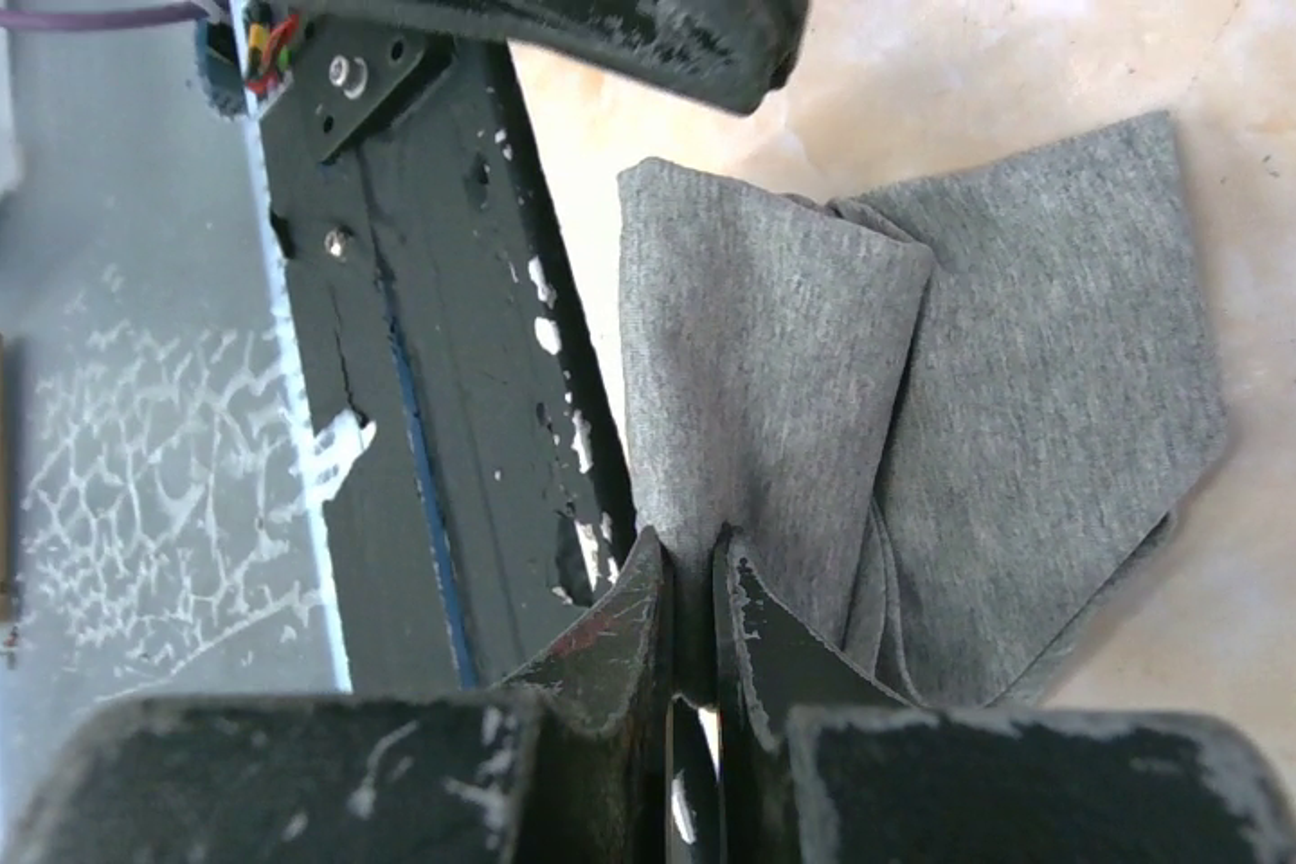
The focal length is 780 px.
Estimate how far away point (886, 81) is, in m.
0.161
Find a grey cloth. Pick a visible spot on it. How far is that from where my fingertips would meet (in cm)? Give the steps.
Where the fingertips would meet: pixel (703, 545), depth ≈ 14.9 cm
Grey cloth: pixel (922, 355), depth ≈ 15.0 cm
Ahead = object depth − fingertip depth = 15.0 − 14.9 = 0.1 cm
Right of the fingertips ≈ 4.2 cm
Down from the fingertips ≈ -3.6 cm
Distance = √(ahead² + right² + down²) = √(0.1² + 4.2² + (-3.6)²) = 5.5 cm
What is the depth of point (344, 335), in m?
0.258
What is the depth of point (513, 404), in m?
0.218
